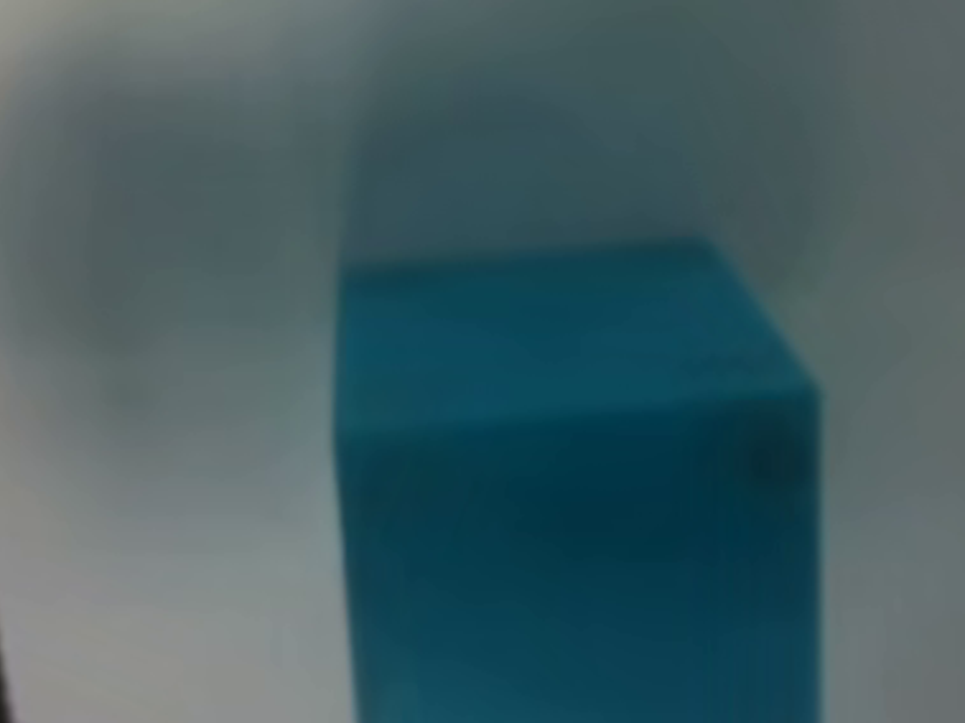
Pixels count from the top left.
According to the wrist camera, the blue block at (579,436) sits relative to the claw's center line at 0.8 centimetres up.
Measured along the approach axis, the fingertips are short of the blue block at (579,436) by 0.8 centimetres.
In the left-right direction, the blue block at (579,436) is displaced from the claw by 0.3 centimetres right.
